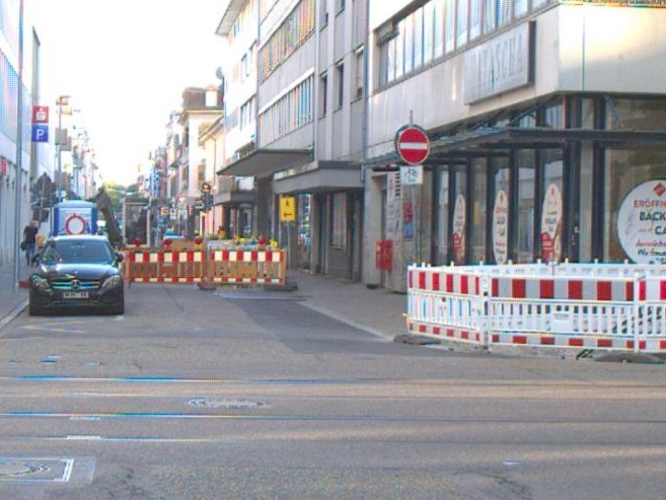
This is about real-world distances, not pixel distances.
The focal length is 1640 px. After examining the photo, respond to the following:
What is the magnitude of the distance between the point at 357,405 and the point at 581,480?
15.6ft

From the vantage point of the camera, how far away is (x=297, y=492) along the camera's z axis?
10.1 meters

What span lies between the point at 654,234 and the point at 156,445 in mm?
16265

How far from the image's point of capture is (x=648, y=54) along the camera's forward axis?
87.4 ft

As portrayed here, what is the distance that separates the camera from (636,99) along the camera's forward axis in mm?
27049

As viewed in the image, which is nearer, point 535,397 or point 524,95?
point 535,397

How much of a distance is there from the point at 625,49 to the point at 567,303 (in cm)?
588

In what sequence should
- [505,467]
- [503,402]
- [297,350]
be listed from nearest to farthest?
[505,467] → [503,402] → [297,350]

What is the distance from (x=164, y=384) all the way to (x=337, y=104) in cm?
3735

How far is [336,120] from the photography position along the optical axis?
53644 millimetres

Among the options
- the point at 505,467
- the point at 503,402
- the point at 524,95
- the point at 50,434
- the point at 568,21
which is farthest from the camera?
the point at 524,95

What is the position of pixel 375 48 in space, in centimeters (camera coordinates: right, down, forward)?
(117, -531, 4520)

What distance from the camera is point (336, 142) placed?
53.5m

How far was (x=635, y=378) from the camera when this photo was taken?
62.7 ft

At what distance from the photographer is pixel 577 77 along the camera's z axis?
26467mm

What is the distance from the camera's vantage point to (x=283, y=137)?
70.9m

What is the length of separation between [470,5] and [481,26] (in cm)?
128

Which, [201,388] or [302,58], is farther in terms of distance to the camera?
[302,58]

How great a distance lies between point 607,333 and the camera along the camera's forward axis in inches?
974

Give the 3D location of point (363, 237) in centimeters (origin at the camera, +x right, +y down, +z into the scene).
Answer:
(90, -36, 4872)

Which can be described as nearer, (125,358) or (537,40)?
(125,358)

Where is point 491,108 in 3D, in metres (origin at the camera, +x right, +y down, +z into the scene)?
(2.98, -2.55, 31.10)

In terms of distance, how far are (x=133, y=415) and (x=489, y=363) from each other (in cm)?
811
